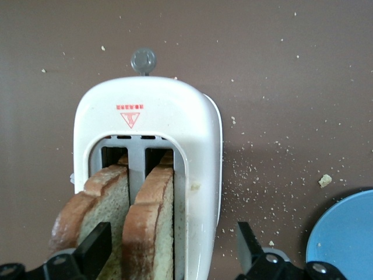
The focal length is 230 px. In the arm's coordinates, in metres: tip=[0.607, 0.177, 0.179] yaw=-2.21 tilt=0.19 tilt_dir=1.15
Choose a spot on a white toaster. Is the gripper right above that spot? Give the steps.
White toaster: pixel (149, 126)
Going straight down, the gripper lands at: (174, 228)
Error right in the picture ≈ -0.026 m
Error up in the picture ≈ 0.073 m
Picture right, in the arm's axes = (cos(yaw), sin(yaw)) = (cos(-2.21), sin(-2.21)) = (-0.597, -0.803)
Picture up, in the arm's axes = (-sin(yaw), cos(yaw)) = (0.803, -0.597)
Move = error right × picture right + error up × picture up = -0.026 × (-0.597, -0.803) + 0.073 × (0.803, -0.597) = (0.074, -0.023) m
New position = tip + move = (0.607, 0.177) + (0.074, -0.023) = (0.681, 0.154) m
Length of the move = √(0.074² + (-0.023)²) = 0.077 m
Lined up (within 0.02 m)? 0.077 ≥ 0.02, so no
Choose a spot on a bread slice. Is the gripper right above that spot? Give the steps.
Bread slice: pixel (152, 224)
Going straight down, the gripper lands at: (174, 228)
Error right in the picture ≈ -0.005 m
Error up in the picture ≈ 0.018 m
Picture right, in the arm's axes = (cos(yaw), sin(yaw)) = (cos(-2.21), sin(-2.21)) = (-0.597, -0.803)
Picture up, in the arm's axes = (-sin(yaw), cos(yaw)) = (0.803, -0.597)
Move = error right × picture right + error up × picture up = -0.005 × (-0.597, -0.803) + 0.018 × (0.803, -0.597) = (0.017, -0.007) m
New position = tip + move = (0.607, 0.177) + (0.017, -0.007) = (0.624, 0.170) m
Length of the move = √(0.017² + (-0.007)²) = 0.018 m
Lined up (within 0.02 m)? 0.018 < 0.02, so yes
